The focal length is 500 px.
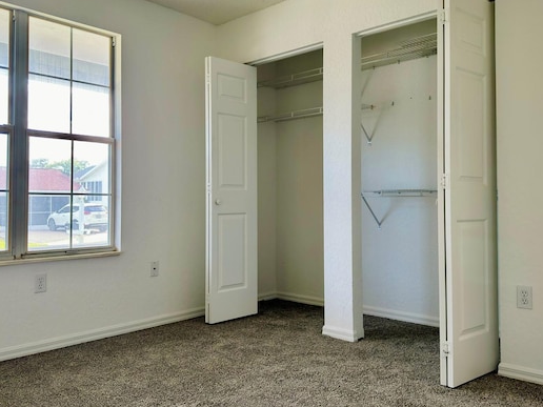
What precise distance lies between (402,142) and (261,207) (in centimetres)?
161

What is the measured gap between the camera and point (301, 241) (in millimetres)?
4987

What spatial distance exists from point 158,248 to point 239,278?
716mm

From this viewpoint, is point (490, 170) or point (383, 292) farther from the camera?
point (383, 292)

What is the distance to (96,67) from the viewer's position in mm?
3742

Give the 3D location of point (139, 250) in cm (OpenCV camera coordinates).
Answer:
(-103, 37, 397)

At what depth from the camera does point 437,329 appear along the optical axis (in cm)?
381

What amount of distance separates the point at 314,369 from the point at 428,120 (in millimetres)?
2184

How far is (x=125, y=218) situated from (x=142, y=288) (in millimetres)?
577

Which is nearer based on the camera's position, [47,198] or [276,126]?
[47,198]

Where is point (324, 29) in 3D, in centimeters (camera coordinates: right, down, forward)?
(40, -131, 374)

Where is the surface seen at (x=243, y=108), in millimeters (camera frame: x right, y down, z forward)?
(-239, -814, 4289)

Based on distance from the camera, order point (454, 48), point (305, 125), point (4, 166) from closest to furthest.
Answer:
point (454, 48) → point (4, 166) → point (305, 125)

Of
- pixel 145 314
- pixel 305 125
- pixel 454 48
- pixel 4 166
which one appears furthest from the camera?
pixel 305 125

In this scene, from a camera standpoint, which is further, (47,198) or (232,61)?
(232,61)

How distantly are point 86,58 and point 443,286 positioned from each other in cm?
291

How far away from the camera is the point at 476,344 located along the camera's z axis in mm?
2764

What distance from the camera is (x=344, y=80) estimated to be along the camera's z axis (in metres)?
3.61

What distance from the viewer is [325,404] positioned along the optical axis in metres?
2.45

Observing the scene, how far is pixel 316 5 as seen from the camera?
3.78 meters

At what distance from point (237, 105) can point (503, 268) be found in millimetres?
2447

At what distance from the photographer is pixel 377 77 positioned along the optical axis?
14.1ft

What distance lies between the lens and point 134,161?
3.92 metres
